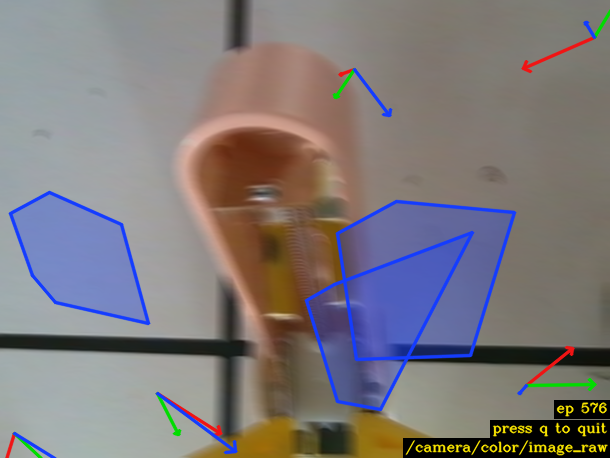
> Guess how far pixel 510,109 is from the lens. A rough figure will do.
Around 12 centimetres.
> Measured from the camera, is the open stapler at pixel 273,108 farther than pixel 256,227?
No.
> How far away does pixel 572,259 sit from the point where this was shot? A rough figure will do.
Around 11 centimetres.
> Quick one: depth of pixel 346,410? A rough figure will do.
Around 10 centimetres.
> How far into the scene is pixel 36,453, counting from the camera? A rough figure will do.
Around 13 centimetres.
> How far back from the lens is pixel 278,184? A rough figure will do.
Around 7 centimetres.
